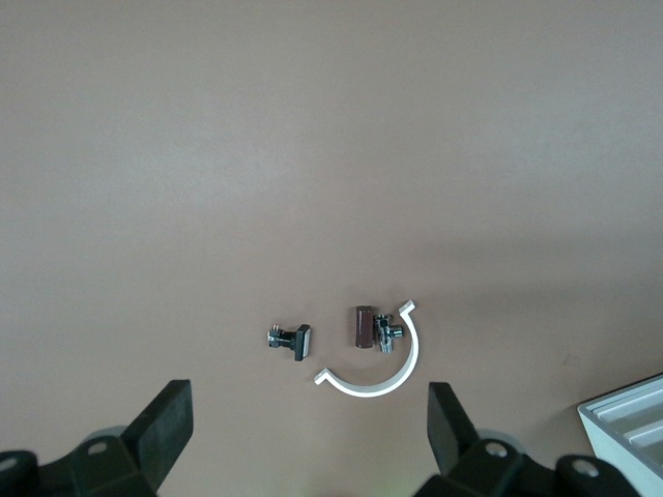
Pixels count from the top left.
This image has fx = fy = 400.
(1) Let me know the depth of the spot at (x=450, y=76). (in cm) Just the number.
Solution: 58.7
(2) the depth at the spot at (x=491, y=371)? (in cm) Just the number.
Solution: 64.5
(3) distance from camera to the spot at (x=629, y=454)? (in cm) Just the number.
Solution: 52.7
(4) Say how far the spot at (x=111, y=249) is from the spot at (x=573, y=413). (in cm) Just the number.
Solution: 79.3
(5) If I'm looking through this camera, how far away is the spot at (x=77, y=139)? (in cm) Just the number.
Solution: 61.3
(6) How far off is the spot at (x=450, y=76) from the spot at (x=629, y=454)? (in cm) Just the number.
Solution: 57.3
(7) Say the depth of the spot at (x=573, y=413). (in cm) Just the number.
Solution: 65.1
